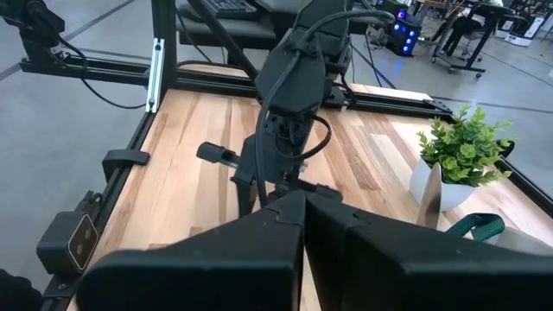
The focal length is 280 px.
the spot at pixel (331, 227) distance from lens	7.4 cm
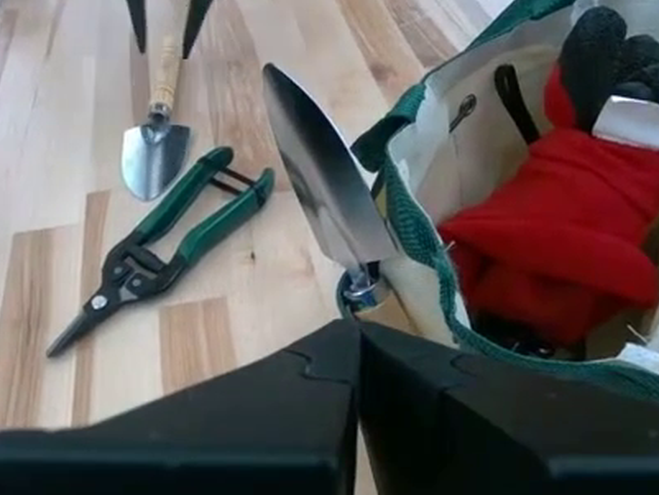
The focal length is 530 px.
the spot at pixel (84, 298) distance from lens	29.4 cm
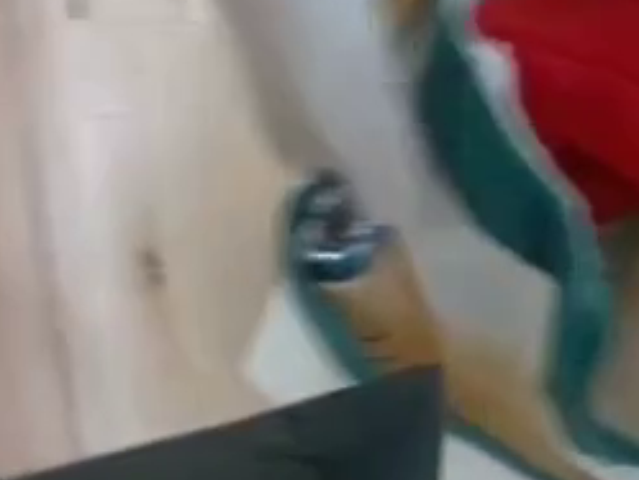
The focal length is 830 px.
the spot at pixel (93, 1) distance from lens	24.8 cm
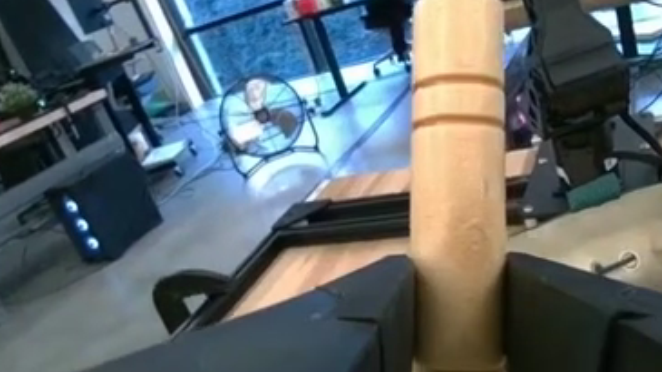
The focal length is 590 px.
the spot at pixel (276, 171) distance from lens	393.5 cm
